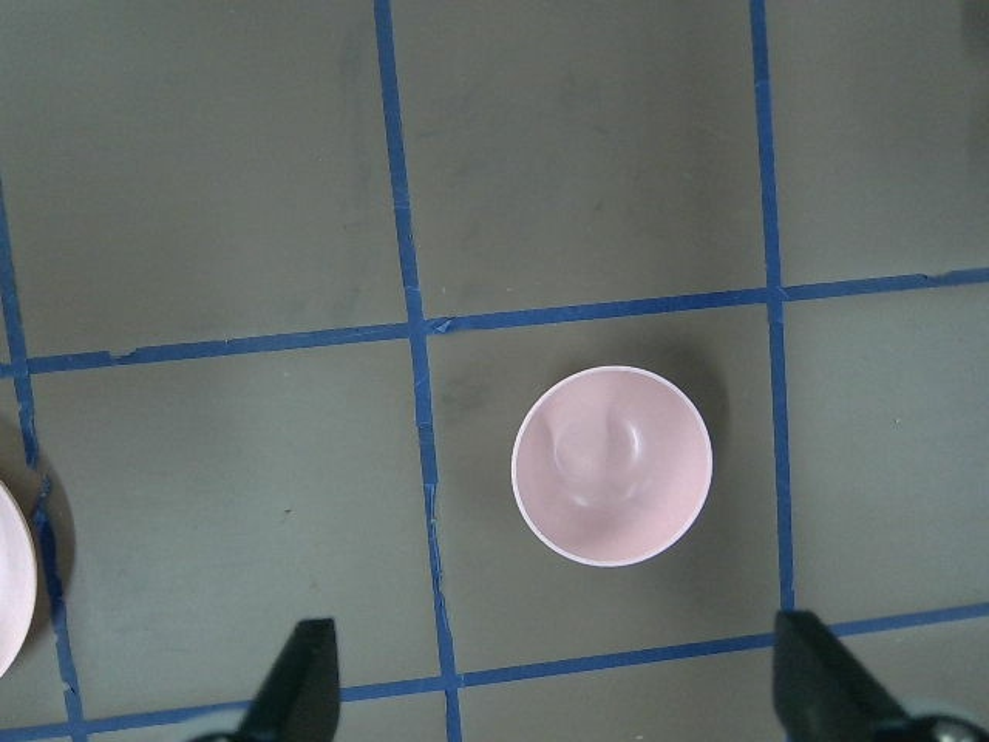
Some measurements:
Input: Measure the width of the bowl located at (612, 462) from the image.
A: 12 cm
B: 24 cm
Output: A
